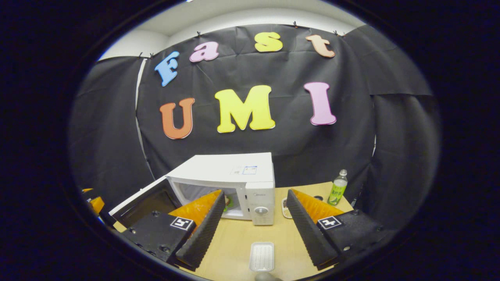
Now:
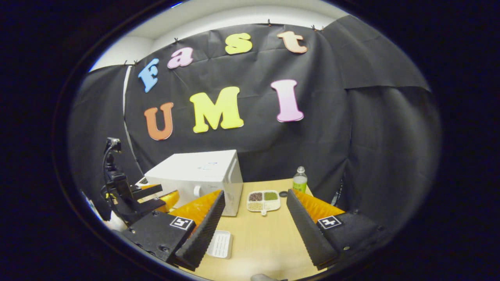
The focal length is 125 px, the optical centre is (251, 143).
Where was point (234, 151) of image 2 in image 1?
[270, 154]
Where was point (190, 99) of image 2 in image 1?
[216, 95]
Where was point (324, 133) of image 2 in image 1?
[351, 137]
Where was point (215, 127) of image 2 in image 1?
[242, 127]
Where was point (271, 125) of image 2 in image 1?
[304, 127]
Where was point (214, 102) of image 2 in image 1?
[243, 100]
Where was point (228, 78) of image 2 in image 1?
[258, 76]
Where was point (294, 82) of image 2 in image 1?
[327, 85]
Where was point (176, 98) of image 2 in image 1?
[198, 94]
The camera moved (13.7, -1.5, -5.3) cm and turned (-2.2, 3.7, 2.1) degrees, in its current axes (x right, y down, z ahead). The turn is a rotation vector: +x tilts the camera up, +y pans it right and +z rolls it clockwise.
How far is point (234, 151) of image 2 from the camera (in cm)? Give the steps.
In image 1: (270, 154)
Lens distortion: small
Corrected for the turn = (270, 154) rotated by (2.2, -3.7, -2.1) degrees = (262, 149)
Disparity in x = 262 - 234 = 28 px
Pixels from centre = 262 - 251 = 11 px
Depth = (focal length * move right - pixels from centre * move ahead) / disparity = (125 * 13.7 - 11 * (-5.3)) / 28 = (1712.5 - (-58.3)) / 28 = 1770.8 / 28 = 63.2 cm
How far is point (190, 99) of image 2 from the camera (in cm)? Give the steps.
In image 1: (216, 95)
Lens distortion: too large to triangulate
Depth ~ 73.3 cm
